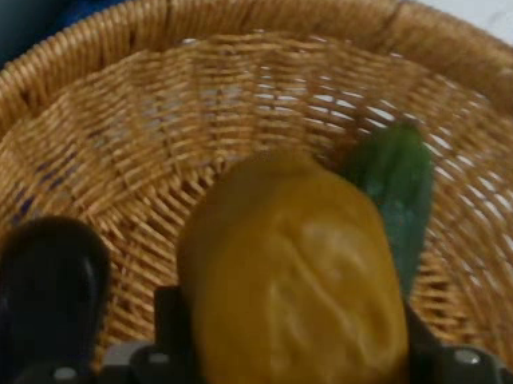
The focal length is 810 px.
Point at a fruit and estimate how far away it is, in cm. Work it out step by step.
Position in the image: (296, 303)
Edge pixels: (193, 333), (400, 287)
Apparent span = sqrt((400 - 193)^2 + (333 - 287)^2) = 212 px
Real span: about 4.0 cm
Distance from the camera = focal length * real span / apparent span = 810 * 4.0 / 212 = 15.3 cm
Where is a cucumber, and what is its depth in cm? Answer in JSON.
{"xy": [397, 183], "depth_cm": 27.2}
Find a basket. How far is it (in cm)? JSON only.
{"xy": [115, 143], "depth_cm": 28.1}
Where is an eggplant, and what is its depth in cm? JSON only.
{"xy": [35, 292], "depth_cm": 24.7}
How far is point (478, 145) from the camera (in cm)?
27.8
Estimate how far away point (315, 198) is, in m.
0.16
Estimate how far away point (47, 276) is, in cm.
24.9
